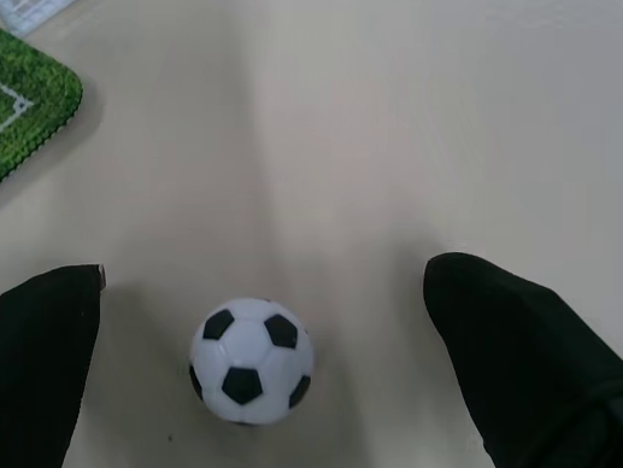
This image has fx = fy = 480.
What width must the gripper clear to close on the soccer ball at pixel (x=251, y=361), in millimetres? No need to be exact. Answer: 23 millimeters
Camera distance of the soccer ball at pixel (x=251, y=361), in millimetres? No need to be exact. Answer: 82 millimeters
